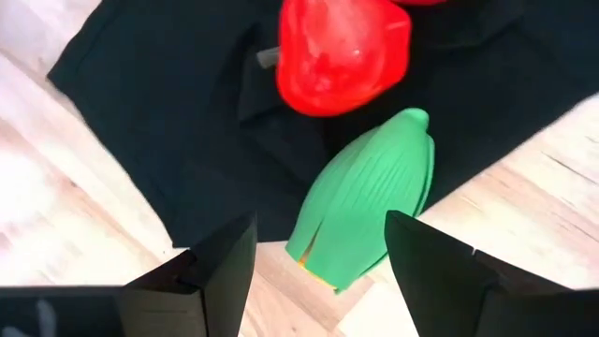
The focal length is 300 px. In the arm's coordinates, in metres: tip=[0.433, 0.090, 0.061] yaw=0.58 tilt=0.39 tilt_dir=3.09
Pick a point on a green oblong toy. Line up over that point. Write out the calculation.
Green oblong toy: pixel (364, 198)
Going straight down, the gripper lands at: (336, 210)
Error right in the picture ≈ 0.011 m
Error up in the picture ≈ 0.005 m
Picture right, in the arm's axes = (cos(yaw), sin(yaw)) = (cos(0.58), sin(0.58)) = (0.836, 0.548)
Picture up, in the arm's axes = (-sin(yaw), cos(yaw)) = (-0.548, 0.836)
Move = error right · picture right + error up · picture up = 0.011 · (0.836, 0.548) + 0.005 · (-0.548, 0.836) = (0.006, 0.010) m
New position = tip + move = (0.433, 0.090) + (0.006, 0.010) = (0.439, 0.100) m
Distance to move = √(0.006² + 0.010²) = 0.012 m
Already lined up (within 0.02 m)? 0.012 < 0.02, so yes
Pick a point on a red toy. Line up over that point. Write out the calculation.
Red toy: pixel (342, 49)
Going straight down, the gripper lands at: (336, 210)
Error right in the picture ≈ 0.002 m
Error up in the picture ≈ 0.065 m
Picture right, in the arm's axes = (cos(yaw), sin(yaw)) = (cos(0.58), sin(0.58)) = (0.836, 0.548)
Picture up, in the arm's axes = (-sin(yaw), cos(yaw)) = (-0.548, 0.836)
Move = error right · picture right + error up · picture up = 0.002 · (0.836, 0.548) + 0.065 · (-0.548, 0.836) = (-0.034, 0.055) m
New position = tip + move = (0.433, 0.090) + (-0.034, 0.055) = (0.399, 0.145) m
Distance to move = √((-0.034)² + 0.055²) = 0.065 m
Already lined up (within 0.02 m)? 0.065 ≥ 0.02, so no
